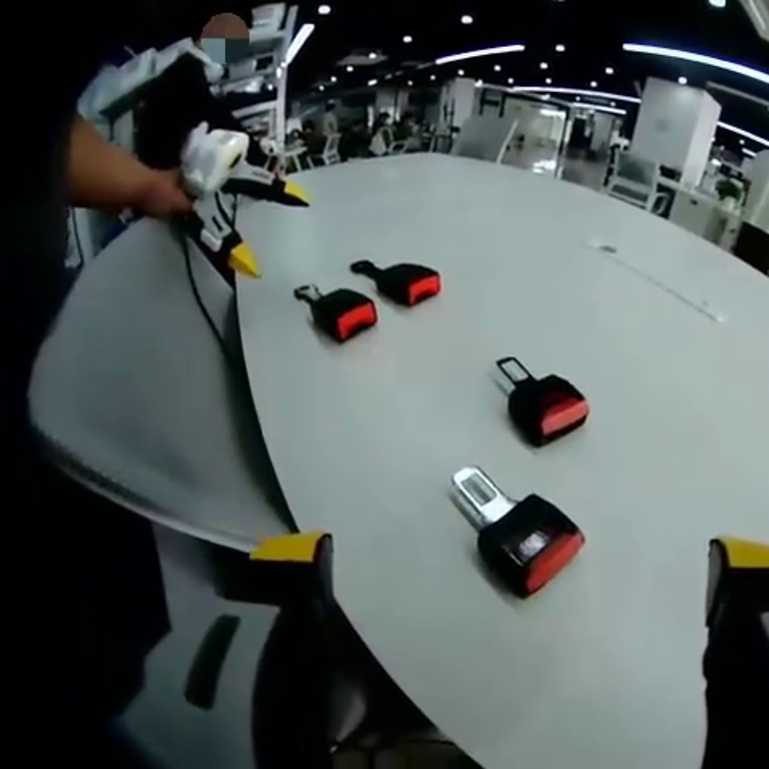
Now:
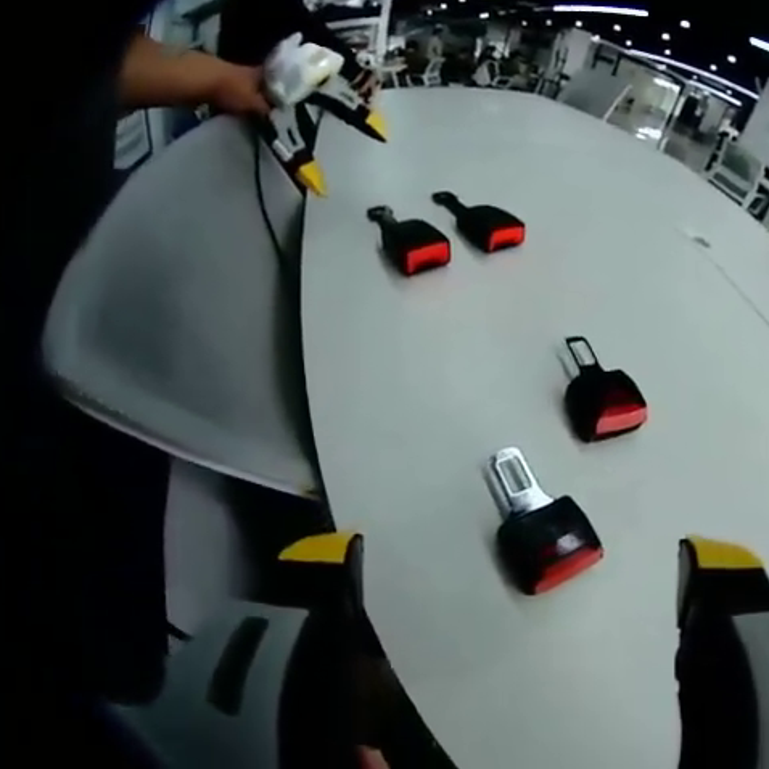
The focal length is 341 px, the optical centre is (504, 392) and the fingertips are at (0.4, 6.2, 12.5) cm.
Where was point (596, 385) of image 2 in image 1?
[533, 393]
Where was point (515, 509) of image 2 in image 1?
[487, 519]
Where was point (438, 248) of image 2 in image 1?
[364, 310]
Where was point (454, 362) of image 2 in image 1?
[398, 405]
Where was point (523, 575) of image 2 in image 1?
[512, 578]
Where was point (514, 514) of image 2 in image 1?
[486, 523]
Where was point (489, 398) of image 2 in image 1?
[438, 428]
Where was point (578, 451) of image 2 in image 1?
[532, 455]
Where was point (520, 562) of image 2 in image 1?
[506, 566]
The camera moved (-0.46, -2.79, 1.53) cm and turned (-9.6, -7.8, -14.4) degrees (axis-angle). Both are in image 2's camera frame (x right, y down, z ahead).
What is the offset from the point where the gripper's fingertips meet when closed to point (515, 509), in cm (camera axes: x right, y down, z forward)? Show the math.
Match in image 1: (487, 519)
Lens distortion: small
Corrected for the turn = (487, 519) rotated by (9.6, 7.8, 14.4) degrees = (510, 455)
Shift in y = 455 - 509 = -54 px
Pixels from centre = 455 - 392 = 63 px
Depth = (focal length × move down - pixels from centre × move ahead) / shift = (341 × (-2.79) - 63 × 1.53) / (-54) = (-951.39 - 96.39) / (-54) = -1047.78 / (-54) = 19.4 cm
Right of the camera ≈ 0.7 cm
Down from the camera ≈ 6.9 cm
Offset = (right, down, depth) - fingertips = (0.7, 6.9, 19.4) - (0.4, 6.2, 12.5) = (0.3, 0.7, 6.9) cm
Between the fingers? no
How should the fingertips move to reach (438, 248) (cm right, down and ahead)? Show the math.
Match in image 1: (364, 310)
Lens distortion: small
Corrected for the turn = (364, 310) rotated by (9.6, 7.8, 14.4) degrees = (440, 224)
Shift in y = 224 - 248 = -24 px
Pixels from centre = 224 - 392 = -168 px
Depth = (focal length × move down - pixels from centre × move ahead) / shift = (341 × (-2.79) - (-168) × 1.53) / (-24) = (-951.39 - (-257.04)) / (-24) = -694.35 / (-24) = 28.9 cm
Right of the camera ≈ -6.1 cm
Down from the camera ≈ -13.2 cm
Offset = (right, down, depth) - fingertips = (-6.1, -13.2, 28.9) - (0.4, 6.2, 12.5) = (-6.5, -19.4, 16.4) cm
Between the fingers? no
